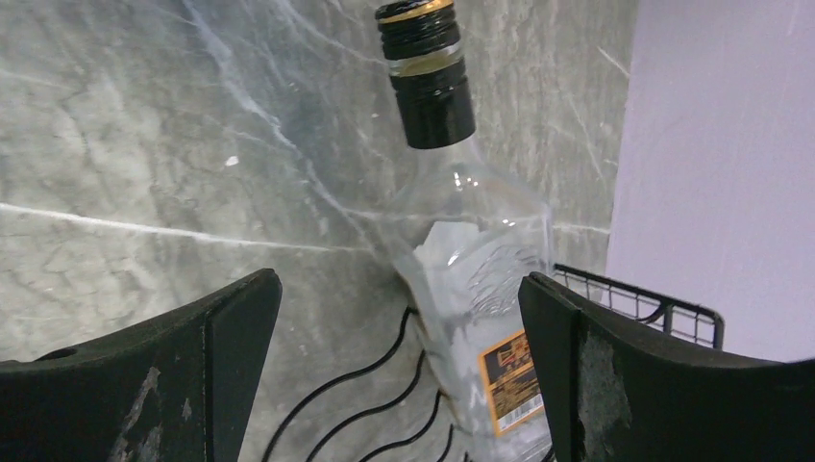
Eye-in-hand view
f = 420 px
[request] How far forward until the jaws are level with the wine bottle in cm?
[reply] 2.8 cm
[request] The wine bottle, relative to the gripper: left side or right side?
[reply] Right
